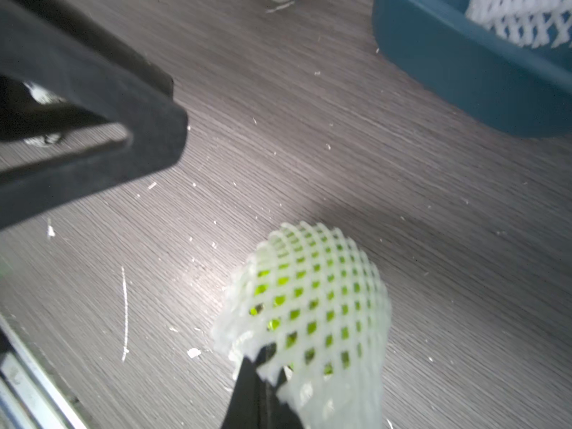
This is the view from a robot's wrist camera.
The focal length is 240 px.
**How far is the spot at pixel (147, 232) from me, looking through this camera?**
Roughly 20.6 cm.

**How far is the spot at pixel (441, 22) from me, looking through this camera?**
Roughly 10.8 cm.

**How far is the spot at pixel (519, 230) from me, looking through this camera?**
Roughly 15.7 cm.

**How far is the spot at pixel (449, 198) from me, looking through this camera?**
Roughly 16.4 cm.

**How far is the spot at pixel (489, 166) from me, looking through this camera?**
Roughly 16.1 cm.

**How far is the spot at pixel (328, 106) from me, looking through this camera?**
Roughly 18.1 cm.

